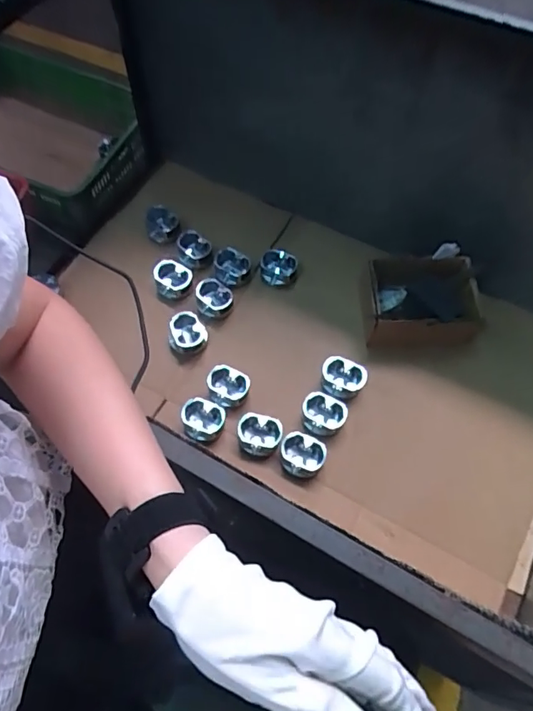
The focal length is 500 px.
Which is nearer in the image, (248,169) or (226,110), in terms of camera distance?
(226,110)

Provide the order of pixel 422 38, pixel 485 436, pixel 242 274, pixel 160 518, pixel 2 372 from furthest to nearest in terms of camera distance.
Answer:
1. pixel 242 274
2. pixel 485 436
3. pixel 422 38
4. pixel 2 372
5. pixel 160 518

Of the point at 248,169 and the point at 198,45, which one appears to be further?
the point at 248,169

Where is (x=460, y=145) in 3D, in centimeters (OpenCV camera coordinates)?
(35.1, -37.9, 97.1)

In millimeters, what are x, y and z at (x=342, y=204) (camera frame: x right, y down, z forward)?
(177, -356, 1240)

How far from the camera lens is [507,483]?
893 millimetres

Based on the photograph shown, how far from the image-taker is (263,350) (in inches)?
39.36

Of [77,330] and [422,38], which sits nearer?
[77,330]

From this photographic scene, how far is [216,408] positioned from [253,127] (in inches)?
23.03

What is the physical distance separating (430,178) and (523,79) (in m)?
0.30

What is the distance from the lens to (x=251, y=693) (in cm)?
23.3

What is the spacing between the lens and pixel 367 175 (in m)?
1.15

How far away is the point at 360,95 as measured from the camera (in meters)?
0.94

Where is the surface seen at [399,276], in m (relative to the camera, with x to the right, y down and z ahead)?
(0.260, -0.152, 1.026)

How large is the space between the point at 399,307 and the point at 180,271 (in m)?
0.46

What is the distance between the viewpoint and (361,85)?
0.92 m

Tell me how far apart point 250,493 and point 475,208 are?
90.1 centimetres

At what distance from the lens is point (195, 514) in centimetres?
28.8

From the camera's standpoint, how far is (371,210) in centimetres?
122.7

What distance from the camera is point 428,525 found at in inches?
33.73

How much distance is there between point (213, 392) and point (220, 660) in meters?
0.70

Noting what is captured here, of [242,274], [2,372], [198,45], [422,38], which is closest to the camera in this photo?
[2,372]

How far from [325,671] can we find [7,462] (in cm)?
21.9
